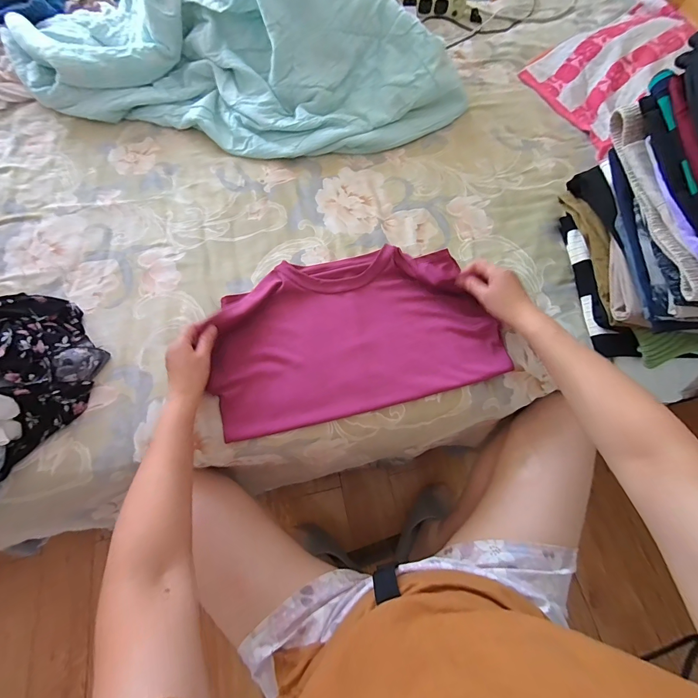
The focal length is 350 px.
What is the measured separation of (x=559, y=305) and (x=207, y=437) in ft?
2.061

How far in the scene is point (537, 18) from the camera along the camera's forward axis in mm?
948

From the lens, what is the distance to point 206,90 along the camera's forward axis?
748mm

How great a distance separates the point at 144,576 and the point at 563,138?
1.053m

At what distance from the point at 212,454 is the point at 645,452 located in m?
0.540

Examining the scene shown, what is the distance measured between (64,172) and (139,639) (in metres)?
0.872

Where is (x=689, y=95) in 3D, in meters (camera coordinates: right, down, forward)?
(0.400, -0.298, 0.404)

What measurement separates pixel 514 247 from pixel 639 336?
0.248 metres

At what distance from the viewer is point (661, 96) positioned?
17.08 inches

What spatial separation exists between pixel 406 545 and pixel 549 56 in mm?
1216

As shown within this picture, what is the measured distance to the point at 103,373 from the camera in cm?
55.5

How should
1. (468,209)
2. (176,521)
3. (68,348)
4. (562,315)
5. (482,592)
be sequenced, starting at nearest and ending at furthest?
(176,521), (482,592), (68,348), (562,315), (468,209)

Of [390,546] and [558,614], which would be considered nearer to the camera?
[558,614]

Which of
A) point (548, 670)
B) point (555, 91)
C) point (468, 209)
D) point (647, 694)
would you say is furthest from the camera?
point (555, 91)

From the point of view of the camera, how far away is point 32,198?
2.267 feet

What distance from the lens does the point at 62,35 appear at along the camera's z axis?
783 mm

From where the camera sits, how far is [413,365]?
0.560 meters

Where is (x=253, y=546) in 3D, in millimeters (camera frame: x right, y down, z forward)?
(-145, 298, 529)

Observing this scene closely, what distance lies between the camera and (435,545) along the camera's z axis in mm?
708

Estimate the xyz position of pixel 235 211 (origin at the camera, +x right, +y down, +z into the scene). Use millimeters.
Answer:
(-228, -277, 680)

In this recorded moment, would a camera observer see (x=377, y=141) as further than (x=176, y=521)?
Yes

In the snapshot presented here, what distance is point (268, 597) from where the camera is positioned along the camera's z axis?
0.505 metres
